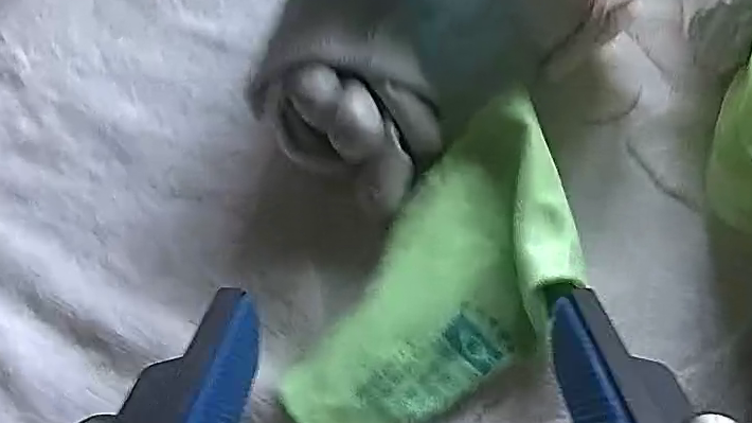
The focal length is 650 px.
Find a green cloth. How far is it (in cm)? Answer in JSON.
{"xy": [483, 240], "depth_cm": 18.4}
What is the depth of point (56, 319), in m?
0.204
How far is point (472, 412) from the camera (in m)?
0.167
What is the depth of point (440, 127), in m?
0.208
